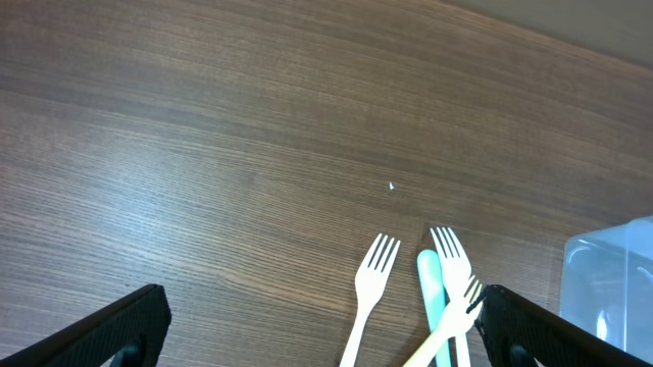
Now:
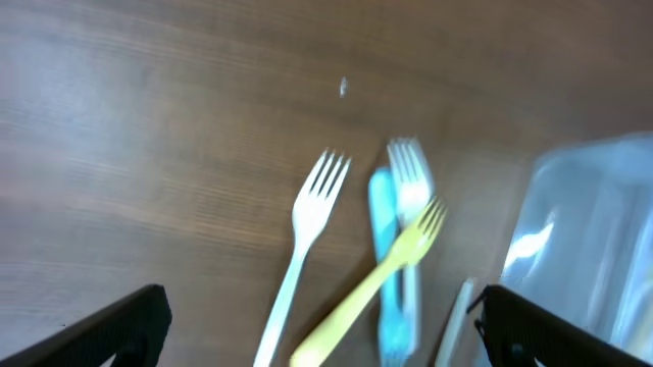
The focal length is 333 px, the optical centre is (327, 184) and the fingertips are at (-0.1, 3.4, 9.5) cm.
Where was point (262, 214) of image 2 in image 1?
[331, 281]
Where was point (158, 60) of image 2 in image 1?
[261, 166]
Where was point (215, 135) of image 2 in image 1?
[298, 218]
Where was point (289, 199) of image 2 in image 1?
[352, 269]
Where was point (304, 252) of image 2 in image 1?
[365, 316]
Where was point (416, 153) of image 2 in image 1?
[455, 236]
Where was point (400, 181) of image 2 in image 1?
[444, 258]
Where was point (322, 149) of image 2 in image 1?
[379, 231]
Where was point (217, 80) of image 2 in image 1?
[301, 179]
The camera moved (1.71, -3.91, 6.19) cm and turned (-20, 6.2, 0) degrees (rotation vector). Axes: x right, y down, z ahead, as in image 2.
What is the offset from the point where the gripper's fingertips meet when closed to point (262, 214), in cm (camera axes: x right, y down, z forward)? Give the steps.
Match in image 1: (331, 281)
Lens distortion: small
Corrected for the turn = (331, 281) rotated by (20, -6.2, 0) degrees = (295, 162)
Parallax in y = 162 - 214 = -52 px
Pixels from centre = 162 - 184 = -22 px
Depth = (focal length * move down - pixels from centre * move ahead) / parallax = (333 * (-3.91) - (-22) * 6.19) / (-52) = (-1302.03 - (-136.18)) / (-52) = -1165.85 / (-52) = 22.4 cm
Right of the camera = (x - centre x) * depth / focal length = (262 - 327) * 22.4 / 333 = -4.4 cm
Down from the camera = (y - centre y) * depth / focal length = (214 - 184) * 22.4 / 333 = 2.0 cm
From the fingertips = (right, down, depth) - fingertips = (-4.4, 2.0, 22.4) - (-0.1, 3.4, 9.5) = (-4.3, -1.4, 12.9) cm
Between the fingers? no
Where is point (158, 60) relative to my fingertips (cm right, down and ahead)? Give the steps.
Match in image 1: (261, 166)
Lens distortion: small
Corrected for the turn = (261, 166) rotated by (20, -6.2, 0) degrees = (215, 39)
Parallax in x = 215 - 158 = 57 px
Pixels from centre = 215 - 327 = -112 px
Depth = (focal length * move right - pixels from centre * move ahead) / parallax = (333 * 1.71 - (-112) * 6.19) / 57 = (569.43 - (-693.28)) / 57 = 1262.71 / 57 = 22.2 cm
Right of the camera = (x - centre x) * depth / focal length = (158 - 327) * 22.2 / 333 = -11.3 cm
Down from the camera = (y - centre y) * depth / focal length = (60 - 184) * 22.2 / 333 = -8.3 cm
From the fingertips = (right, down, depth) - fingertips = (-11.3, -8.3, 22.2) - (-0.1, 3.4, 9.5) = (-11.2, -11.7, 12.7) cm
Between the fingers? no
